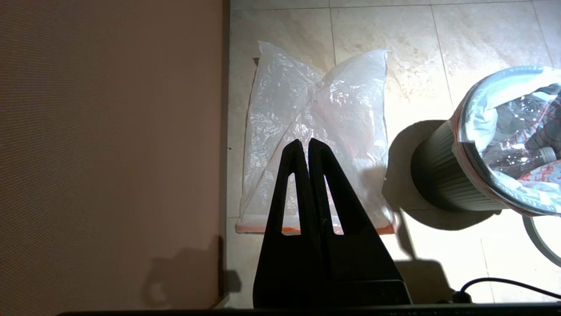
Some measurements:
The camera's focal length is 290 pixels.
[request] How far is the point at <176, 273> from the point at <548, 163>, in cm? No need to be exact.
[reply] I'd say 66 centimetres.
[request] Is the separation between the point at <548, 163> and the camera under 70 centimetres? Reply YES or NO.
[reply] YES
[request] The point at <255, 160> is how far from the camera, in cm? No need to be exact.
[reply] Around 72 centimetres.
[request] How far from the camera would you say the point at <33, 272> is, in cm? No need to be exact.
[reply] Depth: 19 centimetres.
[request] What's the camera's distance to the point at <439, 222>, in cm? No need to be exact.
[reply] Maybe 71 centimetres.
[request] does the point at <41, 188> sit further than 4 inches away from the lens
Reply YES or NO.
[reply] YES
